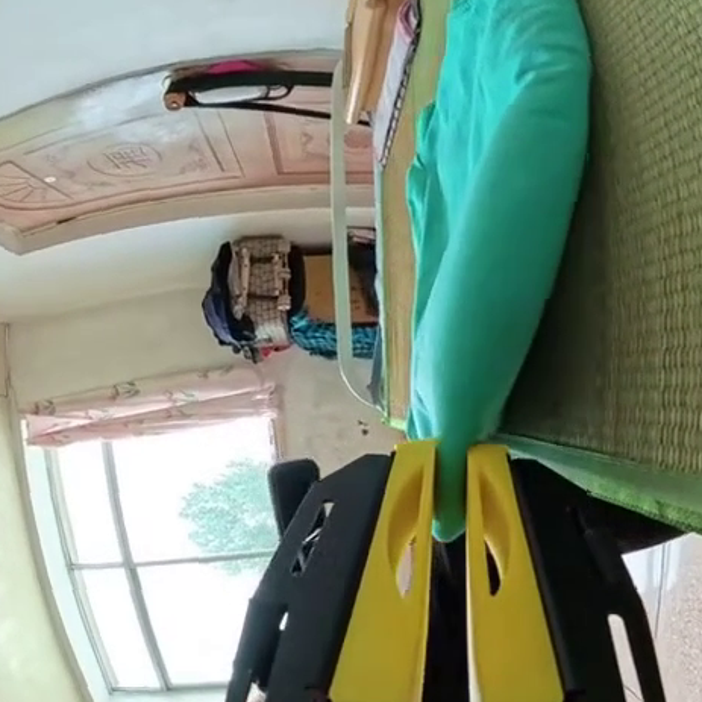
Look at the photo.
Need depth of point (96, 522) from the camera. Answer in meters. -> 3.65 m
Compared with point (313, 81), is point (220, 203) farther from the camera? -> Yes
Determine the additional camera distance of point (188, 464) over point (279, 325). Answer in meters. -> 0.89 m
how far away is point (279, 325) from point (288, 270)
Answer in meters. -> 0.33 m
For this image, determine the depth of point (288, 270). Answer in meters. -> 2.58 m
